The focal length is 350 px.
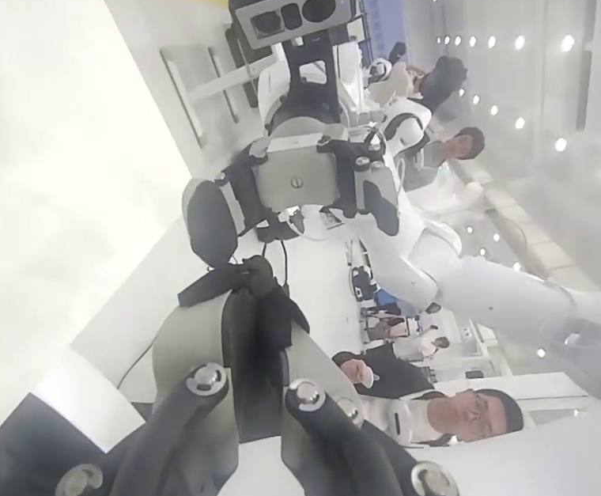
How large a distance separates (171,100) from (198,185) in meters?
1.978

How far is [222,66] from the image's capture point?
2692 mm

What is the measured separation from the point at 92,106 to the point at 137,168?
8.9 centimetres

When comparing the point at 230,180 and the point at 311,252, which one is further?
the point at 311,252

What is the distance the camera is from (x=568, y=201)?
5.626 m

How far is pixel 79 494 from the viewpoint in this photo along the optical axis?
0.191ft

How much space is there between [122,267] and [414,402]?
1.155 m

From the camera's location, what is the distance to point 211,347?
0.105 metres

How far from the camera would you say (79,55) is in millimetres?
462

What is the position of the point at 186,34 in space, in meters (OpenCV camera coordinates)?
(-0.704, -1.242, 2.280)

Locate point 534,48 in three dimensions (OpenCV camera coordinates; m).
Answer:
(3.194, -2.666, 5.806)

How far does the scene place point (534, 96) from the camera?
5.969 m

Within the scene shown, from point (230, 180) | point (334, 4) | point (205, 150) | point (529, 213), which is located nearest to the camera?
point (334, 4)

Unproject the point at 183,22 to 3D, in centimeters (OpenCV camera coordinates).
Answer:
(-71.6, -130.6, 227.9)

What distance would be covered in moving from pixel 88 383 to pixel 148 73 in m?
1.614

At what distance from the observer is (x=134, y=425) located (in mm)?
742

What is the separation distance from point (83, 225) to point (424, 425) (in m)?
1.216

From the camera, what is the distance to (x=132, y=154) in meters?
0.512

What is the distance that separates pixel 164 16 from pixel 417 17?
536.2 cm

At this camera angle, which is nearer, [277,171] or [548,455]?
[277,171]

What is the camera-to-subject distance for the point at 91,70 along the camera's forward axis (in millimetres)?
477

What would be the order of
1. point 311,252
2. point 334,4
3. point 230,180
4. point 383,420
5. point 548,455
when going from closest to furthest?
point 334,4 → point 230,180 → point 548,455 → point 383,420 → point 311,252

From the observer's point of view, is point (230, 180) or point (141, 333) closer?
point (230, 180)
